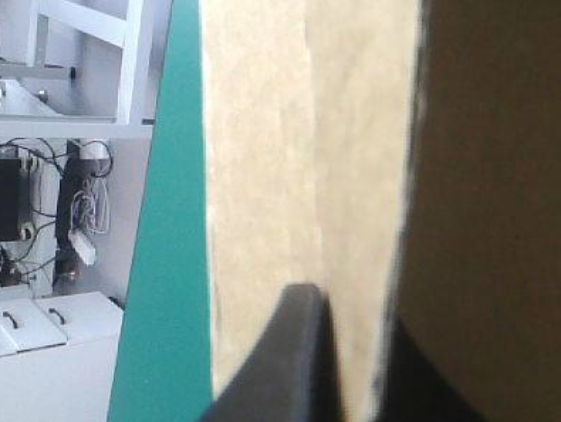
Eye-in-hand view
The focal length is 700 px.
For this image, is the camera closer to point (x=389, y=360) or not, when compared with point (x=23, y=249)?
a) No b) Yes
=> b
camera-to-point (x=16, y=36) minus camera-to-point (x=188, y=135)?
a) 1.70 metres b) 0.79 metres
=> a
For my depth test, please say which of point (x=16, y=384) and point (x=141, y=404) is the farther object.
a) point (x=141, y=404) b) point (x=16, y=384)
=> b
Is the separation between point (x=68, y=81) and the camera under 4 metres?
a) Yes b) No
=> a
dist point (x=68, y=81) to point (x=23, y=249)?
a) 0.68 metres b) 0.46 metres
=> b
